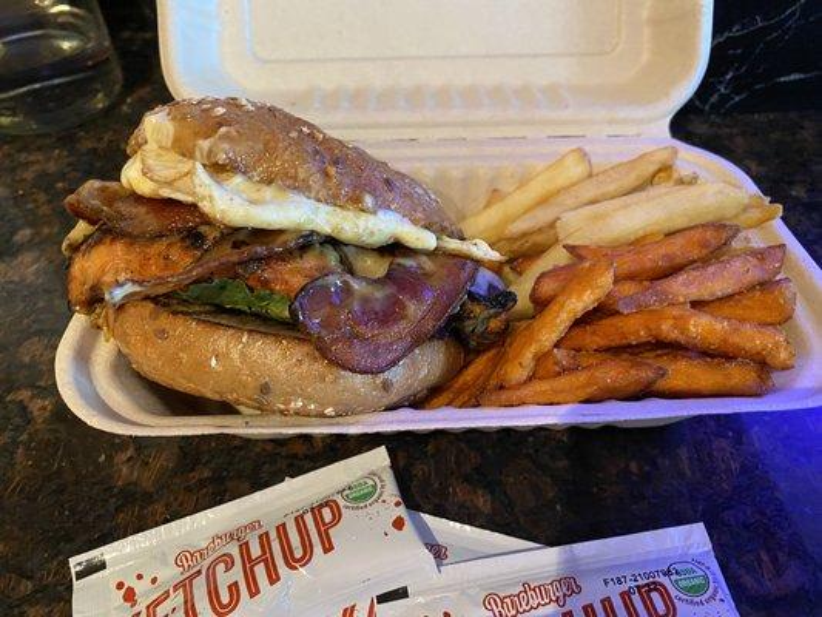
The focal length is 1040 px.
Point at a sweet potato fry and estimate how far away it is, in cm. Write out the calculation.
Location: (685, 335)
Edge pixels: (571, 329), (790, 344)
Span in the image = √((790 - 571)² + (344 - 329)²) = 220 px
Physical span ≈ 6.5 cm
Distance from the camera = focal length × physical span / span in the image = 1040 × 6.5 / 220 = 30.7 cm
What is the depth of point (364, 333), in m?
0.293
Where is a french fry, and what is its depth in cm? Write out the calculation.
Location: (633, 224)
Edge pixels: (512, 286), (734, 187)
Span in the image = √((734 - 512)² + (286 - 187)²) = 243 px
Physical span ≈ 8.0 cm
Distance from the camera = focal length × physical span / span in the image = 1040 × 8.0 / 243 = 34.2 cm
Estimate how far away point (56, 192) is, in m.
0.457
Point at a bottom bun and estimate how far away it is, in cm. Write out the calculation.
Location: (267, 366)
Edge pixels: (116, 341), (446, 378)
Span in the image = √((446 - 116)² + (378 - 341)²) = 332 px
Physical span ≈ 9.7 cm
Distance from the camera = focal length × physical span / span in the image = 1040 × 9.7 / 332 = 30.4 cm
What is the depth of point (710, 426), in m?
0.342
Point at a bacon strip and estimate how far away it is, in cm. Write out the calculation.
Location: (381, 310)
Edge pixels: (310, 335), (475, 272)
Span in the image = √((475 - 310)² + (335 - 272)²) = 177 px
Physical span ≈ 5.0 cm
Distance from the camera = focal length × physical span / span in the image = 1040 × 5.0 / 177 = 29.4 cm
